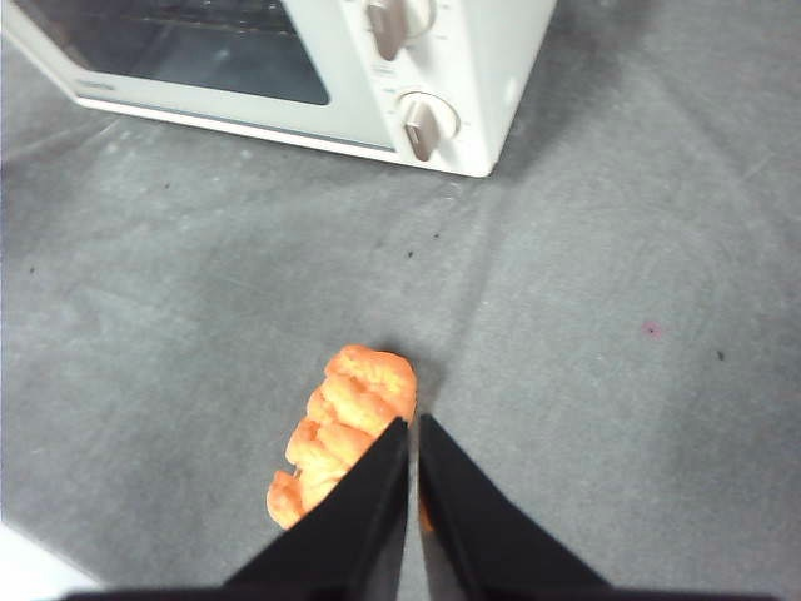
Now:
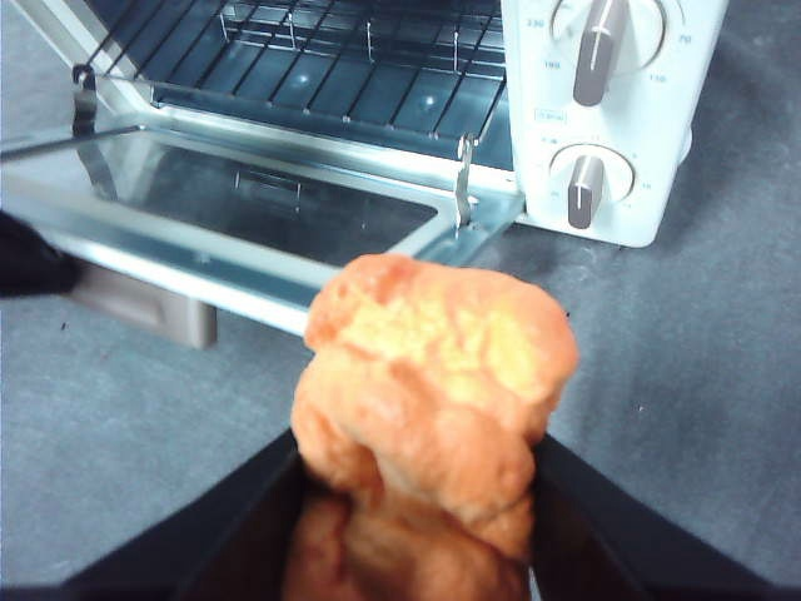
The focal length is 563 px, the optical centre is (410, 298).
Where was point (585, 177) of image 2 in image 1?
[415, 118]
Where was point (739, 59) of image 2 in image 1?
[586, 19]
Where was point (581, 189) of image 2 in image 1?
[412, 127]
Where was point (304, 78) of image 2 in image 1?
[226, 52]
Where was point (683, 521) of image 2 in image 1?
[509, 381]
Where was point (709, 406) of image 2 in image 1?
[535, 297]
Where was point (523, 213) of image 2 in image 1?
[394, 153]
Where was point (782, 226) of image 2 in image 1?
[605, 155]
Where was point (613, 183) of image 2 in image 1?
[444, 123]
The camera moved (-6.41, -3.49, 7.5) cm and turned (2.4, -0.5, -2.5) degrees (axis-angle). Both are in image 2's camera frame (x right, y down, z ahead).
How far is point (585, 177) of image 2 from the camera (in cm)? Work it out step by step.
In image 1: (415, 118)
Lens distortion: small
With the camera's turn undone = (415, 118) rotated by (-2.4, 0.5, 2.5) degrees = (427, 144)
Parallax in x = 427 − 585 = -158 px
Pixels from centre = 427 − 410 = 17 px
Depth = (focal length × move right − pixels from centre × move ahead) ÷ parallax = (563 × (-6.41) − 17 × 7.5) ÷ (-158) = (-3608.83 − 127.5) ÷ (-158) = -3736.33 ÷ (-158) = 23.6 cm
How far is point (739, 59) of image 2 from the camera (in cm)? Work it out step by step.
In image 1: (586, 19)
Lens distortion: small
With the camera's turn undone = (586, 19) rotated by (-2.4, 0.5, 2.5) degrees = (599, 55)
Parallax in x = 599 − 739 = -140 px
Pixels from centre = 599 − 410 = 189 px
Depth = (focal length × move right − pixels from centre × move ahead) ÷ parallax = (563 × (-6.41) − 189 × 7.5) ÷ (-140) = (-3608.83 − 1417.5) ÷ (-140) = -5026.33 ÷ (-140) = 35.9 cm
